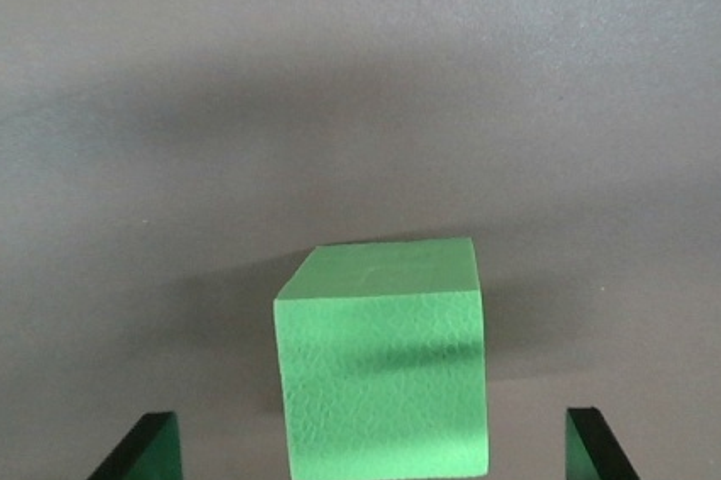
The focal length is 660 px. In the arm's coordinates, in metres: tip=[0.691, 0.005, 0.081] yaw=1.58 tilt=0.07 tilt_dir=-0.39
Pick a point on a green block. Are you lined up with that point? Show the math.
Green block: pixel (377, 321)
Spot straight below the gripper: (383, 360)
Offset right in the picture ≈ -0.002 m
Offset up in the picture ≈ 0.012 m
Picture right, in the arm's axes = (cos(yaw), sin(yaw)) = (cos(1.58), sin(1.58)) = (-0.009, 1.000)
Picture up, in the arm's axes = (-sin(yaw), cos(yaw)) = (-1.000, -0.009)
Move = offset right × picture right + offset up × picture up = -0.002 × (-0.009, 1.000) + 0.012 × (-1.000, -0.009) = (-0.012, -0.002) m
Target = tip + move = (0.691, 0.005) + (-0.012, -0.002) = (0.679, 0.003) m
Length of the move = √((-0.012)² + (-0.002)²) = 0.012 m
Lined up (within 0.02 m)? 0.012 < 0.02, so yes
